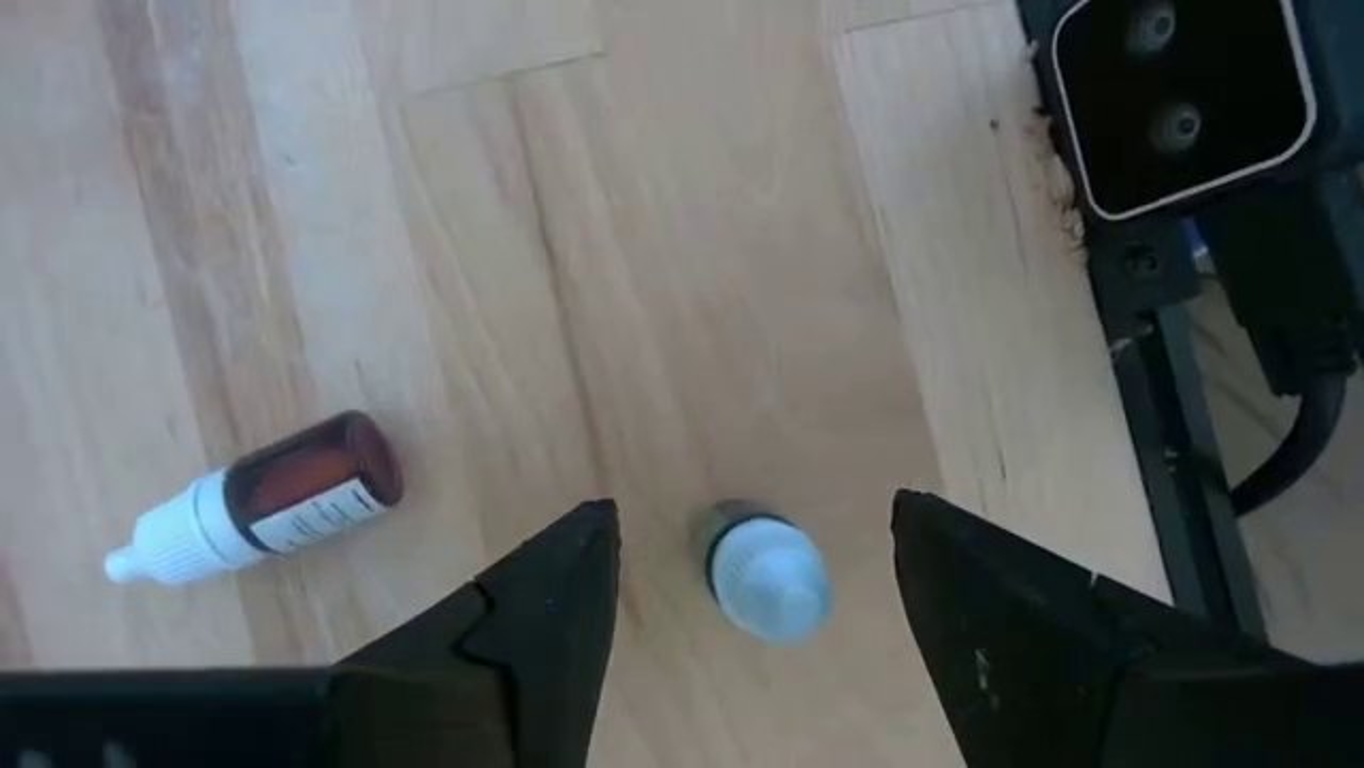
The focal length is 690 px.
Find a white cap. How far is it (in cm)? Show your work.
Pixel: (770, 577)
Edges: (750, 522), (790, 643)
Size in the image = sqrt((790 - 750)**2 + (643 - 522)**2) = 127 px
Physical size ~ 1.8 cm
Depth = focal length * physical size / size in the image = 690 * 1.8 / 127 = 9.8 cm
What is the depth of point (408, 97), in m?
0.14
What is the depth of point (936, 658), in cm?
9.3
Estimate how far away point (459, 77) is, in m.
0.14
